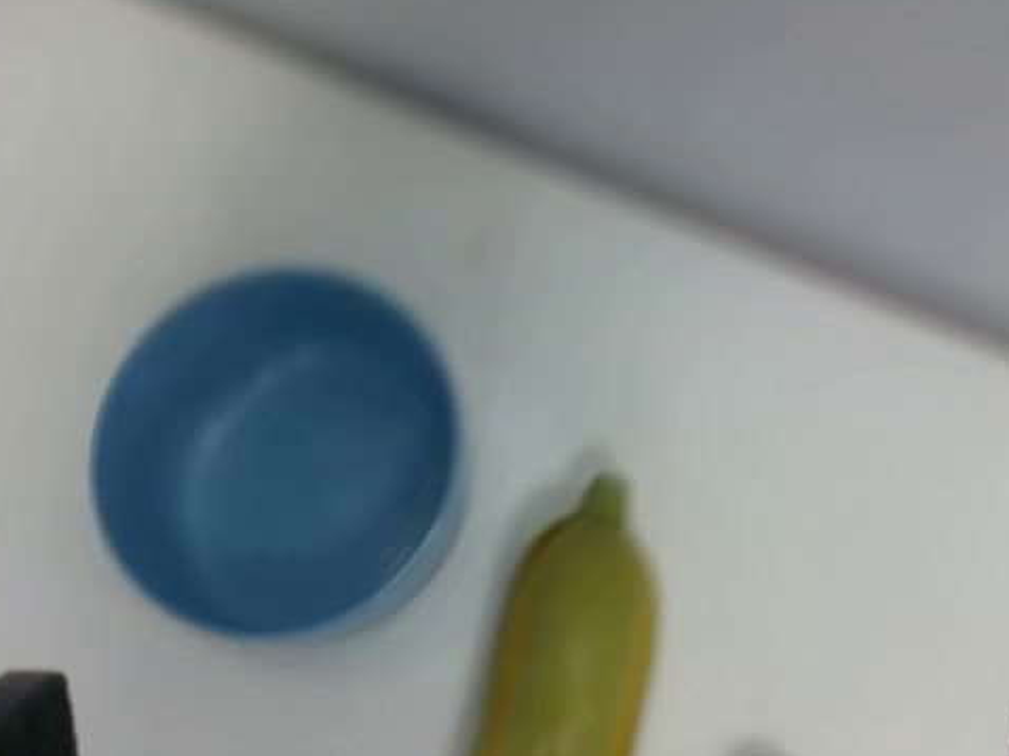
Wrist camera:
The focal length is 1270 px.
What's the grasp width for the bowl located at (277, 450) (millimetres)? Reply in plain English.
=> The bowl located at (277, 450) measures 119 millimetres across.
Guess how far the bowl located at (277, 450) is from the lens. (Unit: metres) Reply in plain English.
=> The distance from the camera to the bowl located at (277, 450) is 0.448 metres.
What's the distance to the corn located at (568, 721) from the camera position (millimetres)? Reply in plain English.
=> Seen from the camera, the corn located at (568, 721) lies at a depth of 382 millimetres.
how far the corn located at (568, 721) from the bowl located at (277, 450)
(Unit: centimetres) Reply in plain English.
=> In the real scene, the corn located at (568, 721) and the bowl located at (277, 450) are separated by 14.4 centimetres, point to point.
